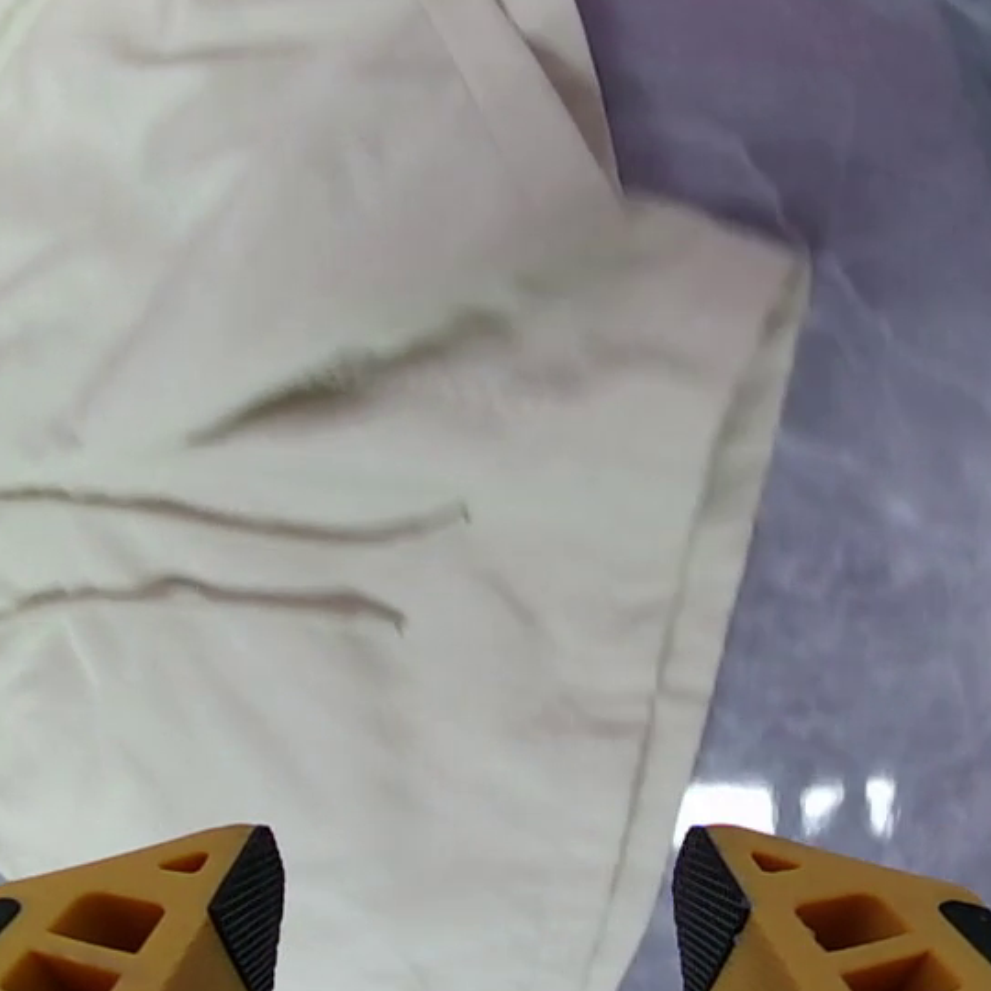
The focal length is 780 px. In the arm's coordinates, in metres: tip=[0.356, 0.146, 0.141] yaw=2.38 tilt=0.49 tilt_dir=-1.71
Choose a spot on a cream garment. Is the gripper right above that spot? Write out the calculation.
Cream garment: at (303, 450)
Where the gripper would land: (624, 616)
Gap right in the image ~ -0.099 m
Gap up in the image ~ 0.045 m
Image right, in the arm's axes = (cos(yaw), sin(yaw)) = (cos(2.38), sin(2.38)) = (-0.724, 0.690)
Image up, in the arm's axes = (-sin(yaw), cos(yaw)) = (-0.690, -0.724)
Move = gap right * image right + gap up * image up = -0.099 * (-0.724, 0.690) + 0.045 * (-0.690, -0.724) = (0.041, -0.101) m
Target = tip + move = (0.356, 0.146) + (0.041, -0.101) = (0.397, 0.045) m
Length of the move = sqrt(0.041**2 + (-0.101)**2) = 0.109 m
Lined up (within 0.02 m)? 0.109 >= 0.02, so no
